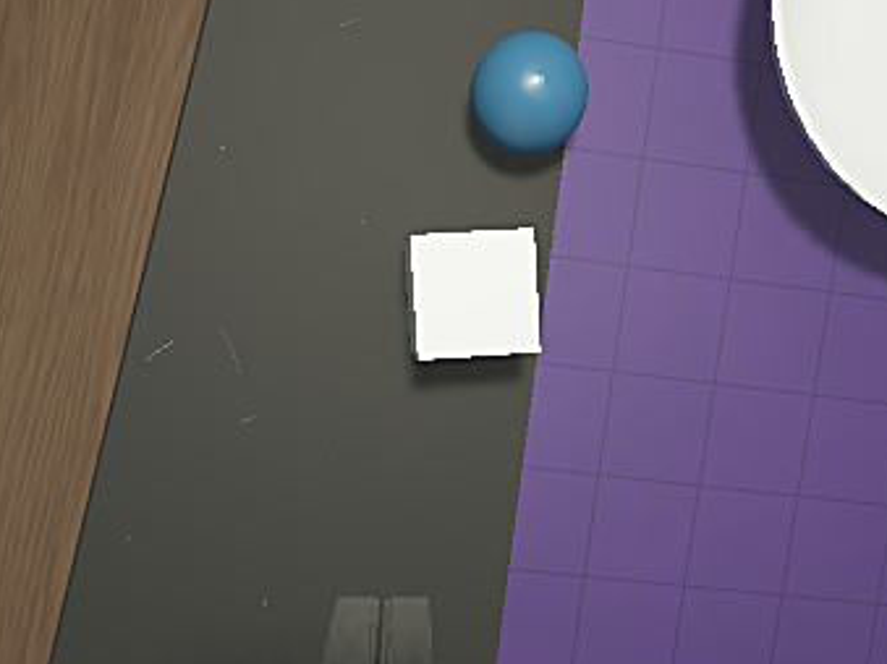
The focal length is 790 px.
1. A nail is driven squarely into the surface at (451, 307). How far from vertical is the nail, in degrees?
about 0 degrees
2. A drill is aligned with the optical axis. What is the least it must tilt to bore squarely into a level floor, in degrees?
about 6 degrees
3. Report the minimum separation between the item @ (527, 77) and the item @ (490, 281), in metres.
about 0.029 metres
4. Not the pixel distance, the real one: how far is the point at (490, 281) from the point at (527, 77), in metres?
about 0.070 metres
